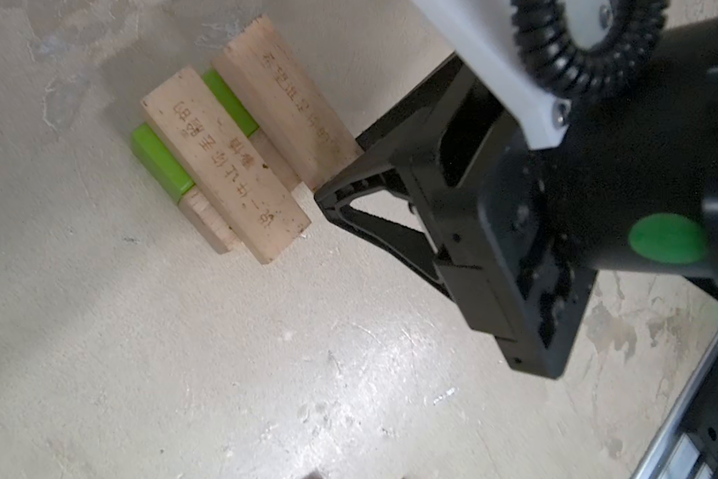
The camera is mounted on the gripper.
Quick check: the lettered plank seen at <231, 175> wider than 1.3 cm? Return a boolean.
true
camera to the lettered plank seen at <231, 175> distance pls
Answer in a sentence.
In camera coordinates, the lettered plank seen at <231, 175> has a depth of 18.9 cm.
